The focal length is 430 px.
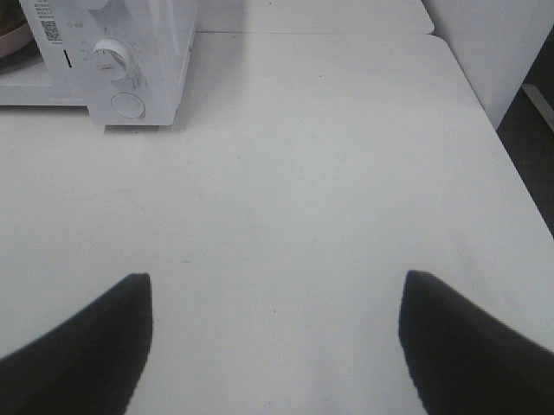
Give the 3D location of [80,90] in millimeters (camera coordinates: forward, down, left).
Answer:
(476, -109, 215)

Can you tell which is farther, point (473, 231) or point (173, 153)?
point (173, 153)

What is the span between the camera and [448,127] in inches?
21.81

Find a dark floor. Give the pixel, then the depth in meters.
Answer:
(538, 164), 1.602 meters

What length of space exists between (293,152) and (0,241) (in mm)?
317

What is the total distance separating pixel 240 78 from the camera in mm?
610

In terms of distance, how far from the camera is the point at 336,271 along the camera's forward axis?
40.9 centimetres

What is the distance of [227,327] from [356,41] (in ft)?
1.64

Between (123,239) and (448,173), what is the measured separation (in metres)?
0.36

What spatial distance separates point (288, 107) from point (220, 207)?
187 millimetres

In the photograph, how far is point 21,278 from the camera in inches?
15.64

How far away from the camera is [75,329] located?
8.6 centimetres

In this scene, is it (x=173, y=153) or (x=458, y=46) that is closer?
(x=173, y=153)

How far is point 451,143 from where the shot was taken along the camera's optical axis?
533 mm

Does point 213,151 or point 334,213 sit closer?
point 334,213

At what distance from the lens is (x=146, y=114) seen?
1.644 ft

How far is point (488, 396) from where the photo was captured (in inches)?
3.08

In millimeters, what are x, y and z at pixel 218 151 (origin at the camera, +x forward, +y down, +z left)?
(511, -46, 69)
